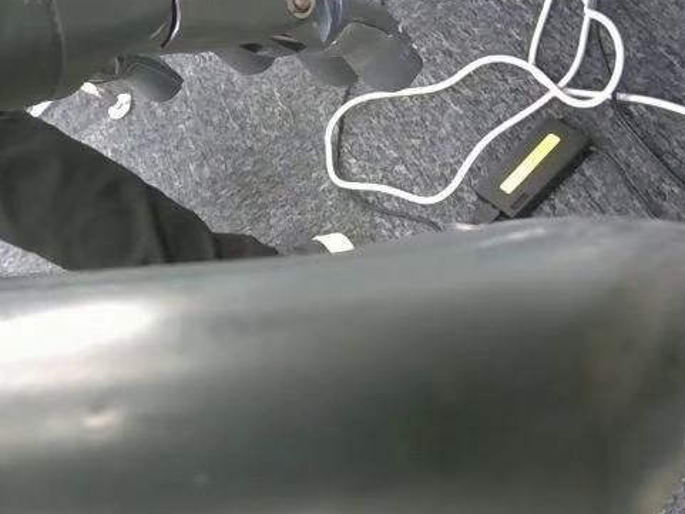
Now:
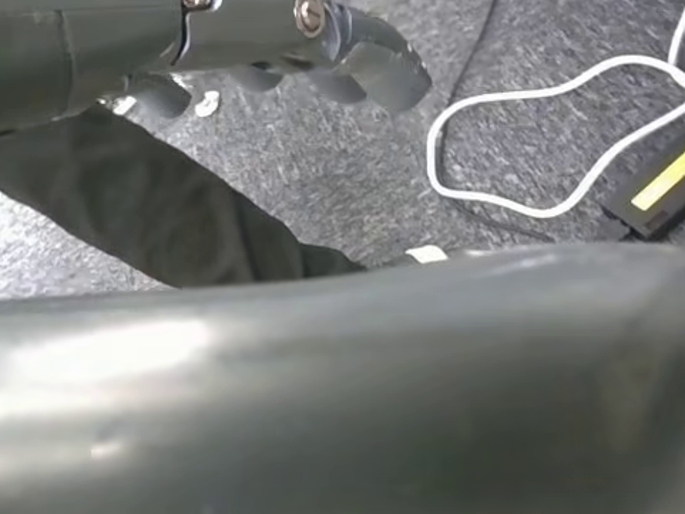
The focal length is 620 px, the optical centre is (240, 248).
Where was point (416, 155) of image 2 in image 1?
[316, 151]
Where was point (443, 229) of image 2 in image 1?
[342, 219]
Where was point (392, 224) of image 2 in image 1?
[296, 215]
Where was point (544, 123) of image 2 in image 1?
[427, 117]
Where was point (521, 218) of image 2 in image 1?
[410, 205]
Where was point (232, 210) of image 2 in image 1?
[145, 202]
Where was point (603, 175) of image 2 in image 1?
[476, 163]
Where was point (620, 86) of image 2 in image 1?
[490, 82]
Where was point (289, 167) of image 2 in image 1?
[200, 165]
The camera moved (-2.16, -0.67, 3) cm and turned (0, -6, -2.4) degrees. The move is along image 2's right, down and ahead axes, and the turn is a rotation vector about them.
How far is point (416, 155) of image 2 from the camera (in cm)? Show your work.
In image 1: (316, 151)
Lens distortion: small
With the camera's turn undone = (316, 151) rotated by (0, 6, 2.4) degrees = (387, 154)
Shift in x = 387 − 416 = -29 px
Pixels from centre = 387 − 240 = 147 px
Depth = (focal length × move right − pixels from centre × move ahead) ÷ shift = (620 × (-2.16) − 147 × 3) ÷ (-29) = (-1339.2 − 441) ÷ (-29) = -1780.2 ÷ (-29) = 61.4 cm
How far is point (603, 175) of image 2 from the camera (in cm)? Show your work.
In image 1: (476, 163)
Lens distortion: small
With the camera's turn undone = (476, 163) rotated by (0, 6, 2.4) degrees = (557, 171)
Shift in x = 557 − 603 = -46 px
Pixels from centre = 557 − 240 = 317 px
Depth = (focal length × move right − pixels from centre × move ahead) ÷ shift = (620 × (-2.16) − 317 × 3) ÷ (-46) = (-1339.2 − 951) ÷ (-46) = -2290.2 ÷ (-46) = 49.8 cm
